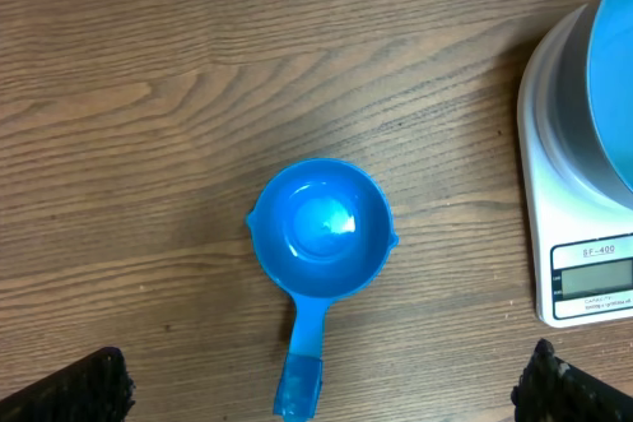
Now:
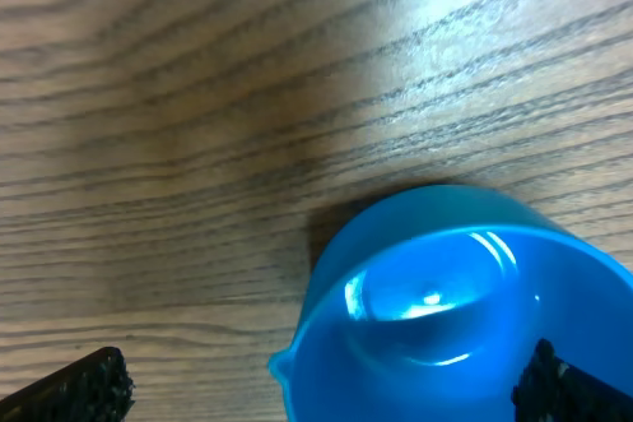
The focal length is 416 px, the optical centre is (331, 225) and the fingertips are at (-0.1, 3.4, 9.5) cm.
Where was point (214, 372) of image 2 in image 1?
[219, 283]
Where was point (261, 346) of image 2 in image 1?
[244, 263]
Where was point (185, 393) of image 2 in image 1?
[203, 298]
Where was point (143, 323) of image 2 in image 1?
[185, 255]
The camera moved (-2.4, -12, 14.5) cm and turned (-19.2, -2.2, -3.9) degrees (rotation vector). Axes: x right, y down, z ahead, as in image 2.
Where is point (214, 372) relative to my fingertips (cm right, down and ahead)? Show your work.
In image 1: (219, 283)
Lens distortion: small
Corrected for the turn = (219, 283) rotated by (19.2, 2.2, 3.9) degrees = (236, 135)
Parallax in y = 135 - 372 = -237 px
Pixels from centre = 135 - 225 = -90 px
Depth = (focal length · move down - pixels from centre · move ahead) / parallax = (416 · (-12) - (-90) · 14.5) / (-237) = (-4992 - (-1305)) / (-237) = -3687 / (-237) = 15.6 cm
Right of the camera = (x - centre x) · depth / focal length = (214 - 331) · 15.6 / 416 = -4.4 cm
Down from the camera = (y - centre y) · depth / focal length = (372 - 225) · 15.6 / 416 = 5.5 cm
From the fingertips = (right, down, depth) - fingertips = (-4.4, 5.5, 15.6) - (-0.1, 3.4, 9.5) = (-4.3, 2.1, 6.1) cm
Between the fingers? no
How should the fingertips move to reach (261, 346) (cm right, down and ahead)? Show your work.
In image 1: (244, 263)
Lens distortion: small
Corrected for the turn = (244, 263) rotated by (19.2, 2.2, 3.9) degrees = (261, 116)
Parallax in y = 116 - 346 = -230 px
Pixels from centre = 116 - 225 = -109 px
Depth = (focal length · move down - pixels from centre · move ahead) / parallax = (416 · (-12) - (-109) · 14.5) / (-230) = (-4992 - (-1580.5)) / (-230) = -3411.5 / (-230) = 14.8 cm
Right of the camera = (x - centre x) · depth / focal length = (261 - 331) · 14.8 / 416 = -2.5 cm
Down from the camera = (y - centre y) · depth / focal length = (346 - 225) · 14.8 / 416 = 4.3 cm
From the fingertips = (right, down, depth) - fingertips = (-2.5, 4.3, 14.8) - (-0.1, 3.4, 9.5) = (-2.4, 0.9, 5.3) cm
Between the fingers? no
